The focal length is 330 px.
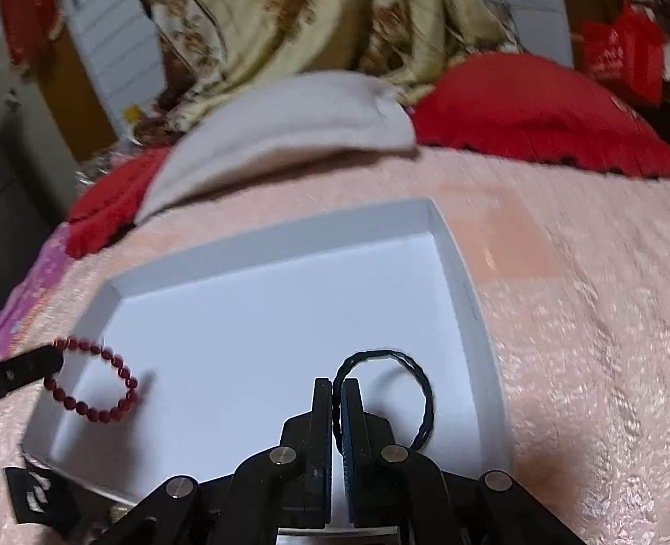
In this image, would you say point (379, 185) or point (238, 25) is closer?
point (379, 185)

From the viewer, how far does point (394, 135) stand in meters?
0.334

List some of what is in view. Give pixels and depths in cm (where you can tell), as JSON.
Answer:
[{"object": "white tray", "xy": [459, 267], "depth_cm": 17.7}, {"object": "black braided bracelet", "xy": [424, 391]}]

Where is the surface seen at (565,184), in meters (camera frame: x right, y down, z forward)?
(0.225, -0.092, 0.260)

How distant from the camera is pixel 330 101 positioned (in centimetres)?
36.5

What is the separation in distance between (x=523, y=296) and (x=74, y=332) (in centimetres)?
38.0

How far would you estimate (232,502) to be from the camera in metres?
0.055

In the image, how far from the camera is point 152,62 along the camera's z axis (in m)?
0.928

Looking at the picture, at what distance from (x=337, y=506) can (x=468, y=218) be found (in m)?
0.220

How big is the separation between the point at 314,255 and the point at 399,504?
21.8 cm

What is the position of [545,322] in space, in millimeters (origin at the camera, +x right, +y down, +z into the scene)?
(120, 26, 159)

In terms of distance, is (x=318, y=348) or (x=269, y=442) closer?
(x=269, y=442)

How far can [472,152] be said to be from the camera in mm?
345

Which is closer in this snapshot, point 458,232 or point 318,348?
point 318,348

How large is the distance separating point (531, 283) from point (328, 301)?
0.442 feet

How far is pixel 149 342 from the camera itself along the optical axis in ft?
0.802

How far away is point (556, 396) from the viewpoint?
126 mm

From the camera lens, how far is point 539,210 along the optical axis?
0.239m
